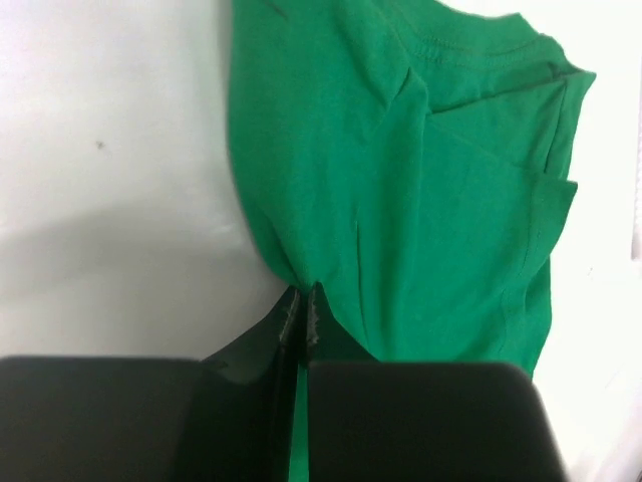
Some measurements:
Operator: Estimate how far the spot at (x=204, y=98) lies from the spot at (x=155, y=209) in the physical scene.
A) 3.6 cm
B) 2.1 cm
C) 6.0 cm
D) 10.2 cm
Robot: A)
Operator: Report the depth value at the spot at (x=204, y=98).
A) 6.1 cm
B) 11.6 cm
Robot: B)
Operator: Work out how far the spot at (x=379, y=30) is from the camera's viewpoint.
A) 20.6 cm
B) 14.7 cm
Robot: B)
Operator: Camera-to-spot at (x=365, y=295) range?
A) 11.4 cm
B) 16.9 cm
C) 25.0 cm
Robot: B)
